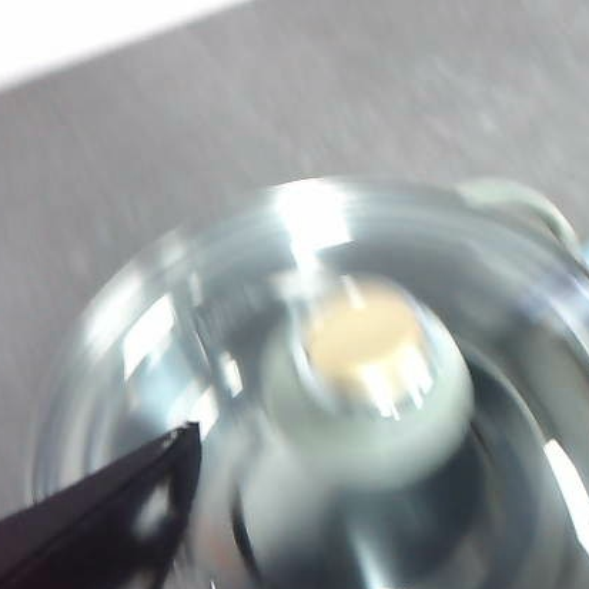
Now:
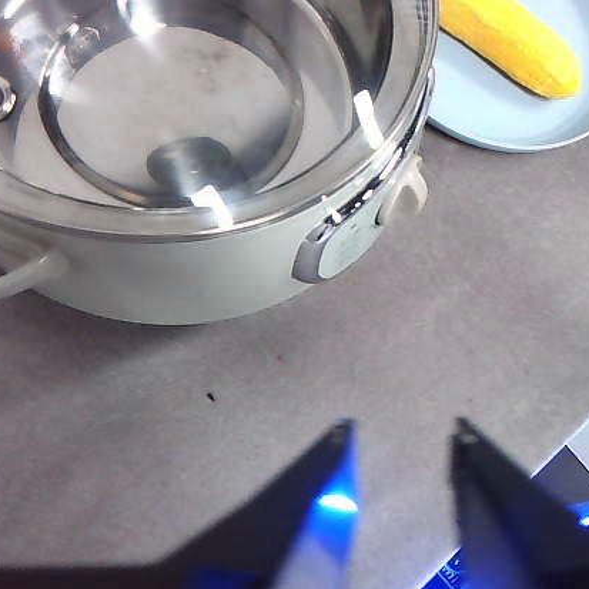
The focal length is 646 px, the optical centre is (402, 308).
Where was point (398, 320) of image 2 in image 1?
out of view
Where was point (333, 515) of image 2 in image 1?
moved
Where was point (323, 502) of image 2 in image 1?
moved
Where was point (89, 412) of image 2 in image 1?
out of view
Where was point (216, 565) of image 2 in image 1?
on the gripper
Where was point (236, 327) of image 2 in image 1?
out of view
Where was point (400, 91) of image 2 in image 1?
out of view
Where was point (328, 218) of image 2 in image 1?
out of view
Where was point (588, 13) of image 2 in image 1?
out of view
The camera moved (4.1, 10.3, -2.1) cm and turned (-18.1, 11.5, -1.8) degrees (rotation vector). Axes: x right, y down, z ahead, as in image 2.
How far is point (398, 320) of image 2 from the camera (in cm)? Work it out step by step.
In image 1: out of view, so can't triangulate
Depth ≈ 39.6 cm
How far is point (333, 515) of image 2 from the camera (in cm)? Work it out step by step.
In image 1: it moved, so can't triangulate
Depth ≈ 13.0 cm
